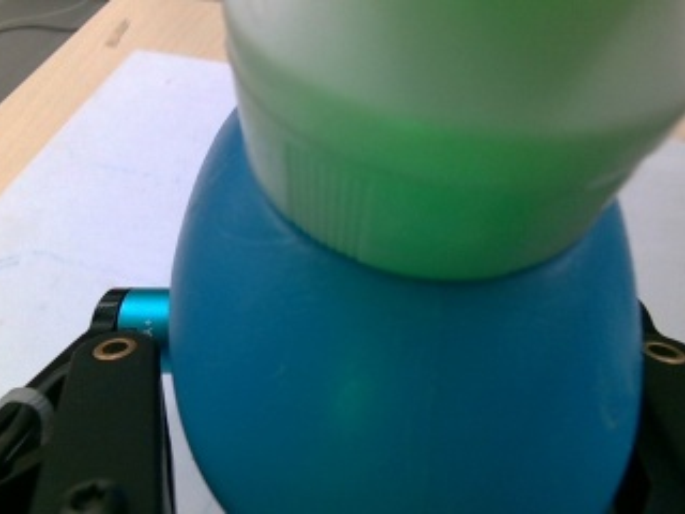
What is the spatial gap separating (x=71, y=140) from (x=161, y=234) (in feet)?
0.384

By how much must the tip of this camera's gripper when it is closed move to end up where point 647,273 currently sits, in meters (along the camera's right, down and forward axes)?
(0.159, 0.001, 0.141)

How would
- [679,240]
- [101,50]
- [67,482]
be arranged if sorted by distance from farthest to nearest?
1. [101,50]
2. [679,240]
3. [67,482]

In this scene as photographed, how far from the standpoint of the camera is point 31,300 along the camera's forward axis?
0.243 meters

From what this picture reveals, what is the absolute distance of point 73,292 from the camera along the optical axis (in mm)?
246

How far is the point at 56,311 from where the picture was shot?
24.0 centimetres

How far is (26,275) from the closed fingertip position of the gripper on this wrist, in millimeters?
228

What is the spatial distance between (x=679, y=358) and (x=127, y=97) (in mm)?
365

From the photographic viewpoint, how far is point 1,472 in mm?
63

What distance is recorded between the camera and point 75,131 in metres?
0.319

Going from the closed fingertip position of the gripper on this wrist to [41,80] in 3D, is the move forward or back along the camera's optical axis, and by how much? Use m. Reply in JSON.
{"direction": "forward", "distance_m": 0.251}

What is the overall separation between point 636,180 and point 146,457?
320mm

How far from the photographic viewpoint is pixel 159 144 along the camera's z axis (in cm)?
31.1

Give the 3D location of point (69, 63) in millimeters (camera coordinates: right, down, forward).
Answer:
(-229, -162, 375)

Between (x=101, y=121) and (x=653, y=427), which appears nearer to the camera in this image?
(x=653, y=427)

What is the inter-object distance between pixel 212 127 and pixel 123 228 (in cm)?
9.7

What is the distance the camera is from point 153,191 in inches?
11.30

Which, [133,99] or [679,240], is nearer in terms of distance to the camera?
[679,240]

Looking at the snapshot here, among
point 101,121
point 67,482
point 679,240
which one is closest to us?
point 67,482

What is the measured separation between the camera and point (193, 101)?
336 millimetres

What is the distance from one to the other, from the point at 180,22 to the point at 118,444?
42.9 cm

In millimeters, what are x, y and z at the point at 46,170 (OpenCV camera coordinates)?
(-197, -58, 298)

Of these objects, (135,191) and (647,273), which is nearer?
(647,273)

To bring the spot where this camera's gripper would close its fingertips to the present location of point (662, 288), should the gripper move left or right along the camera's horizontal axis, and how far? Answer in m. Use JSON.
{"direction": "right", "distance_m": 0.163}

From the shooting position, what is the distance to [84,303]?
242mm

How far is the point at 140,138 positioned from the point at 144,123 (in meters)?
0.015

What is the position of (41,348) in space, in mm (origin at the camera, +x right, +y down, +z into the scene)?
(-153, 46, 228)
